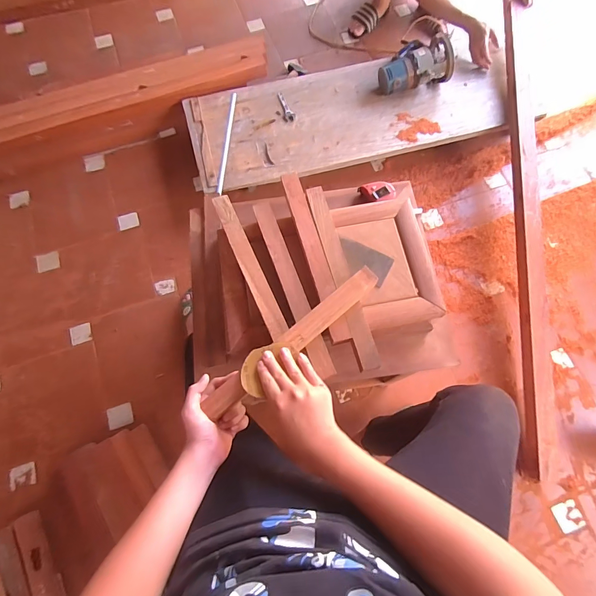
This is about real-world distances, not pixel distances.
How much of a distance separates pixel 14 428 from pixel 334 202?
3.727 ft

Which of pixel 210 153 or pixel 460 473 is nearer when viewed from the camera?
pixel 460 473

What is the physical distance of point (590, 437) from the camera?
3.429 feet

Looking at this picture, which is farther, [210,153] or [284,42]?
[284,42]

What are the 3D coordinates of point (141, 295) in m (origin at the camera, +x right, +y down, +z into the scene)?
(-0.578, -0.007, 1.312)

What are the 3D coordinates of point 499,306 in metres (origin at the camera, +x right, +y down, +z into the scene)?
(0.677, 0.029, 1.195)

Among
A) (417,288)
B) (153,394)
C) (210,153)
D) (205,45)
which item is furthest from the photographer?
(205,45)

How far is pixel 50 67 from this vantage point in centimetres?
172.7

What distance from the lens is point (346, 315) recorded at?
1.897ft

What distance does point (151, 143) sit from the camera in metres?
1.477

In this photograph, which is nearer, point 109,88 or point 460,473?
point 460,473

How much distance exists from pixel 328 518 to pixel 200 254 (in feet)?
1.696

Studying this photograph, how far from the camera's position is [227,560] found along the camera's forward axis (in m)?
0.377

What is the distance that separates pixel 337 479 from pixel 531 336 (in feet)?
2.953

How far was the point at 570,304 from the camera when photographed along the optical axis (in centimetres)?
118.2

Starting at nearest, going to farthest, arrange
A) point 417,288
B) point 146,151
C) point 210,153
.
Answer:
point 417,288 < point 210,153 < point 146,151

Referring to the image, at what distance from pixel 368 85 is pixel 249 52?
0.485 m

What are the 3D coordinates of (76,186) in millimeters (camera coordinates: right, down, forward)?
(-894, -449, 1437)

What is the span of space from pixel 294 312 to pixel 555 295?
1.065 metres

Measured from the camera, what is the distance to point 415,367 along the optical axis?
63.1 cm

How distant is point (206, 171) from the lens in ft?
4.110

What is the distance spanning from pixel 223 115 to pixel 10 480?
1371mm

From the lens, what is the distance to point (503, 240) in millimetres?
1260
